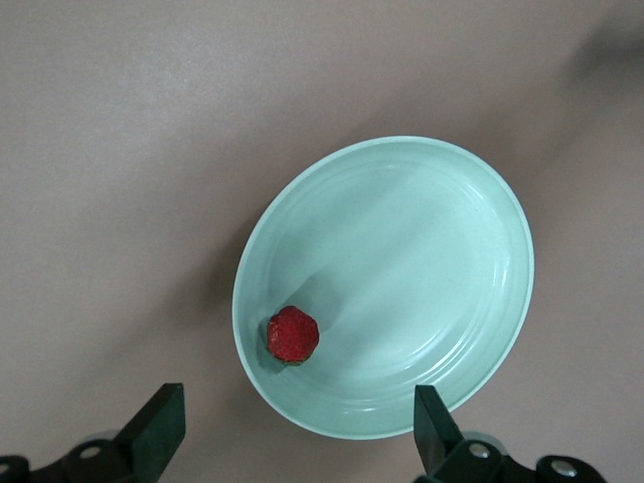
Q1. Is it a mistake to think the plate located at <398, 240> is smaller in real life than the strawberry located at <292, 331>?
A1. Yes.

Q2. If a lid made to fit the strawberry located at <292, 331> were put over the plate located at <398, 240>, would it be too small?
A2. Yes.

